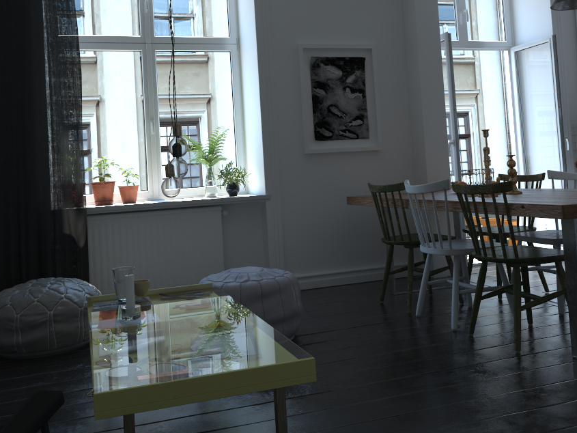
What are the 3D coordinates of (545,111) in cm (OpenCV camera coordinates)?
(661, -270, 1543)

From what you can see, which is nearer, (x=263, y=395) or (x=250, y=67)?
(x=263, y=395)

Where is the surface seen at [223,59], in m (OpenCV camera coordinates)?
(-0.56, -1.35, 5.05)

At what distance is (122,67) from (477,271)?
135 inches

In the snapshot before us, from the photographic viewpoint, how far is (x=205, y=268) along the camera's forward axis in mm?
4625

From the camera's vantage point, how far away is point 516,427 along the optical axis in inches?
86.2

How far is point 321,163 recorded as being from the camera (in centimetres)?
487

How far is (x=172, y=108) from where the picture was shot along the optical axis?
4.93m

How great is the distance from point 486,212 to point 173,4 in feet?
10.5

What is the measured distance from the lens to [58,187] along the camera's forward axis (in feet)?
13.5

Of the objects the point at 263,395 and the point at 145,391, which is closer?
the point at 145,391

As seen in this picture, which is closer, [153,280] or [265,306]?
[265,306]

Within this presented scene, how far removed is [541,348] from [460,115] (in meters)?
12.8

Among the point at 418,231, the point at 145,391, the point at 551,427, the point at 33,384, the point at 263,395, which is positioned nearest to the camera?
the point at 145,391

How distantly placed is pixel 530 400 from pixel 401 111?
10.2 feet

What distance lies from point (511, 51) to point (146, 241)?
411 centimetres

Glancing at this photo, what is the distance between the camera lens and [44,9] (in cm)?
399

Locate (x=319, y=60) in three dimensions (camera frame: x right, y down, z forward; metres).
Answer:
(0.26, -1.27, 4.82)

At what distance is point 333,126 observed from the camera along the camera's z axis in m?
4.89

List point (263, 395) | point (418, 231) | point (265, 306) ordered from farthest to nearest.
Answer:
point (418, 231) > point (265, 306) > point (263, 395)

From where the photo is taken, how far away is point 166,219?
14.8 ft

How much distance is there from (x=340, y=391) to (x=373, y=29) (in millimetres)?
3325

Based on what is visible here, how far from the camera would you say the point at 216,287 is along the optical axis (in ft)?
25.0
